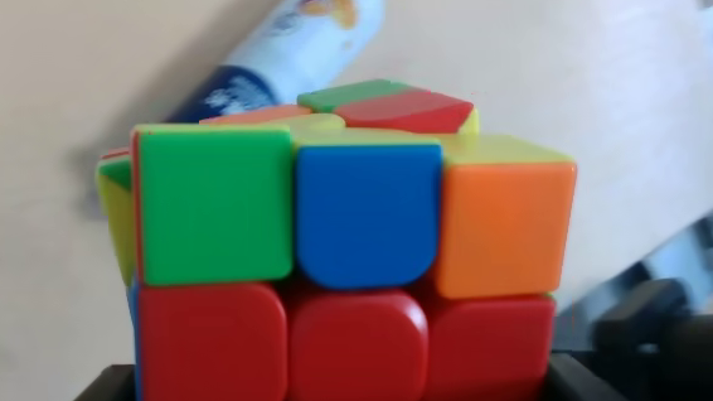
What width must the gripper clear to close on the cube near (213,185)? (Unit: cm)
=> 1.6cm
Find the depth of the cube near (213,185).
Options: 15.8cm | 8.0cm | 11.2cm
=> 8.0cm
